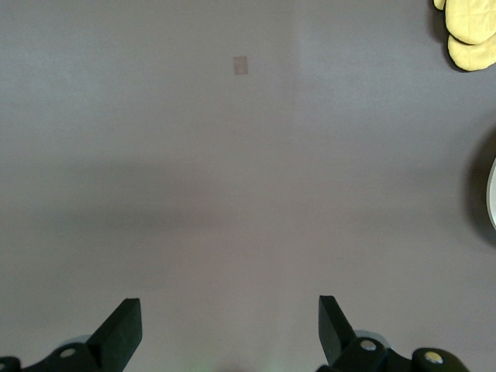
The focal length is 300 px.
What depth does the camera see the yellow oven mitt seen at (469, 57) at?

About 50.0 cm.

